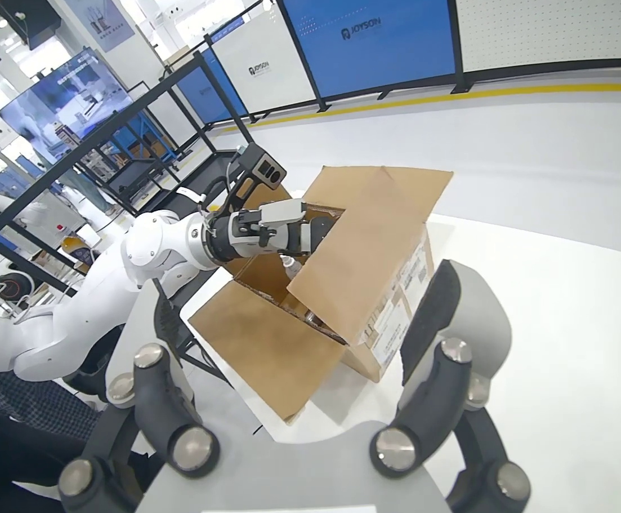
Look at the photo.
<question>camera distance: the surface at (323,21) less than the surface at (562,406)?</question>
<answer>no</answer>
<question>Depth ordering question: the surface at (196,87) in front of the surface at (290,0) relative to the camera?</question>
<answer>no</answer>
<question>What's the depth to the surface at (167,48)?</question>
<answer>392 centimetres</answer>
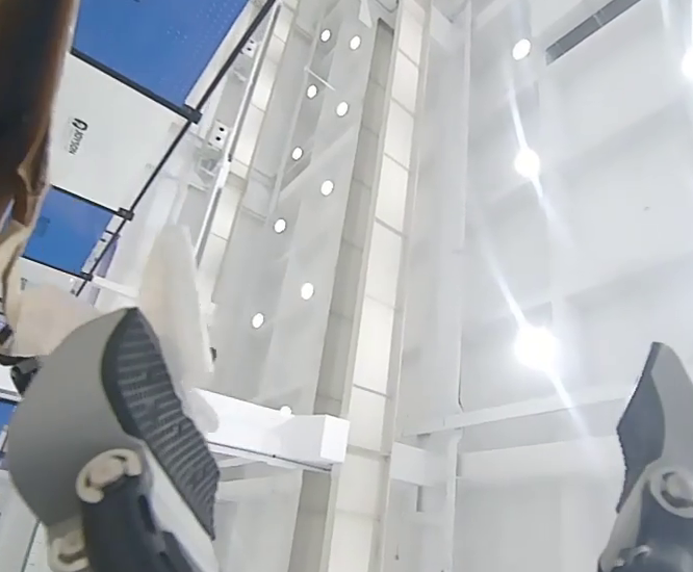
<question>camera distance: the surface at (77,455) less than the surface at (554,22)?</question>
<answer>yes</answer>
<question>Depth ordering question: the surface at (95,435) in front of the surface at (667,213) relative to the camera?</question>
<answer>yes</answer>
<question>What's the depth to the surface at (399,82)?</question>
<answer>696 centimetres</answer>
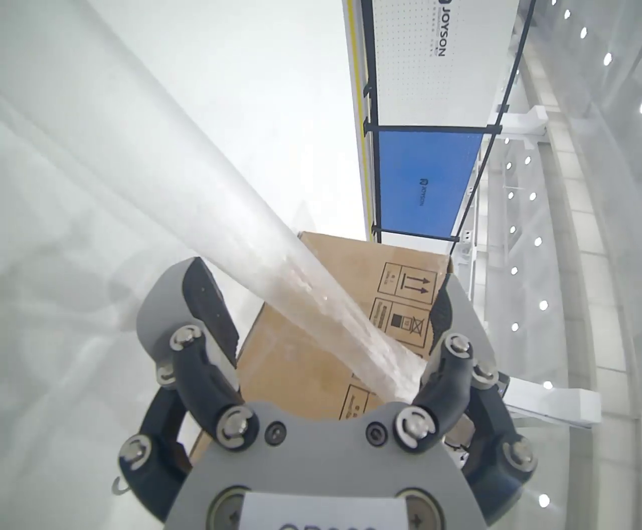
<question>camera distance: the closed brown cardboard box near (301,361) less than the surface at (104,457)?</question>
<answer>no</answer>
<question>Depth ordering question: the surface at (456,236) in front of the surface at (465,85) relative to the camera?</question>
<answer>no</answer>
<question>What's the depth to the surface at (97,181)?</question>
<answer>10 centimetres</answer>
